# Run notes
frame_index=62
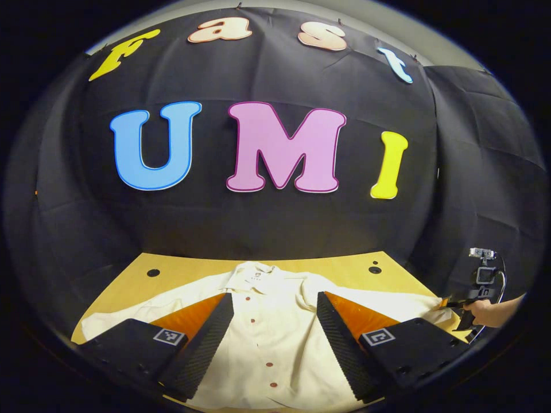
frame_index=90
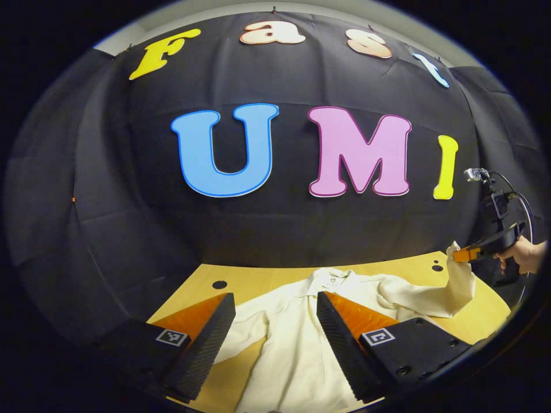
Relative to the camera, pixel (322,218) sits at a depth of 0.56 m.
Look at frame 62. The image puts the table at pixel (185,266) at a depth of 0.61 m.
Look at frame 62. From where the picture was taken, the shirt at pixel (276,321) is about 0.35 m away.
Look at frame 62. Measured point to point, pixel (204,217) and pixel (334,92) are 0.62 m apart.
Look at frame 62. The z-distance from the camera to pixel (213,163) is 0.50 m.
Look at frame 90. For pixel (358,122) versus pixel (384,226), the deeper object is pixel (384,226).
